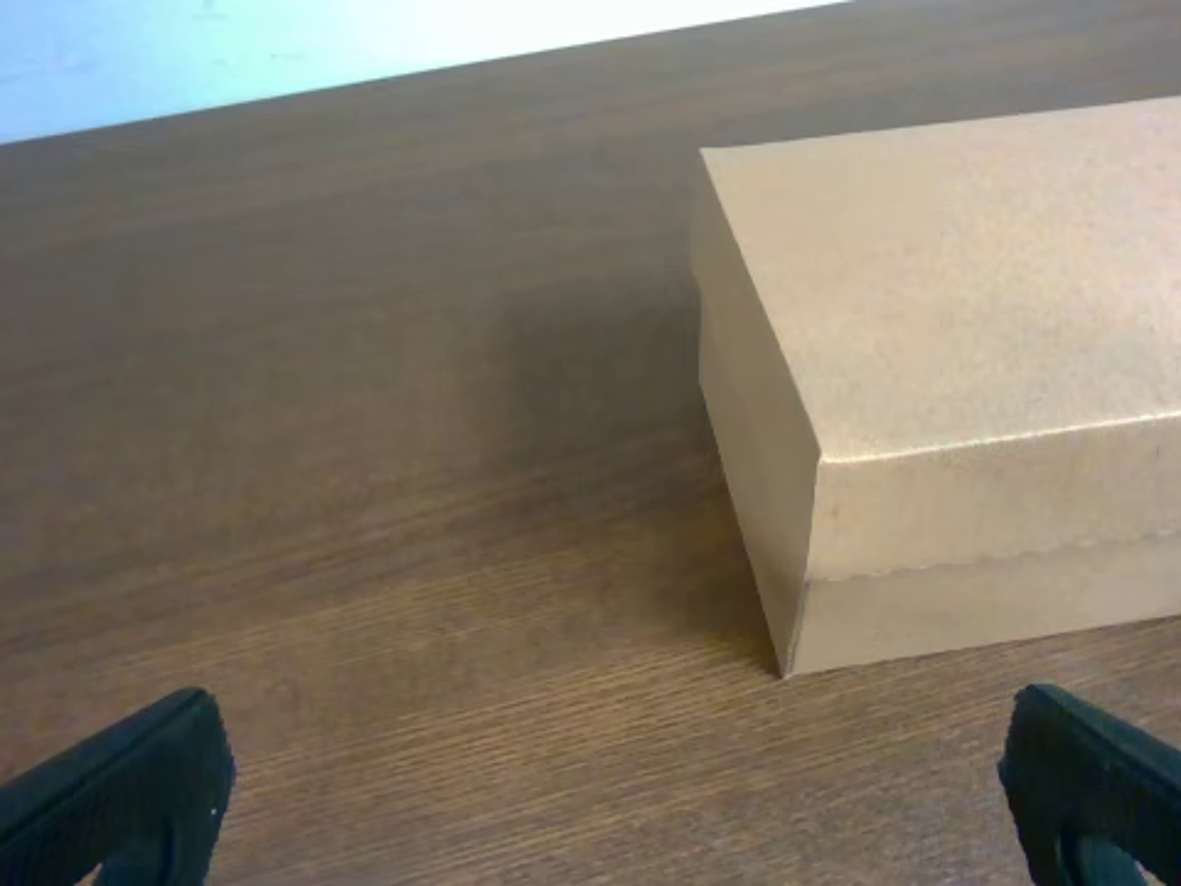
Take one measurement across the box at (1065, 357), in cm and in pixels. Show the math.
Actual size ≈ 15.8 cm
Edges: (1038, 115), (1096, 626)
Size in the image = √((1096 − 1038)² + (626 − 115)²) = 514 px
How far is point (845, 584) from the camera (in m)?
0.199
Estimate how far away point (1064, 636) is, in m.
0.242
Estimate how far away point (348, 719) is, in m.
0.237
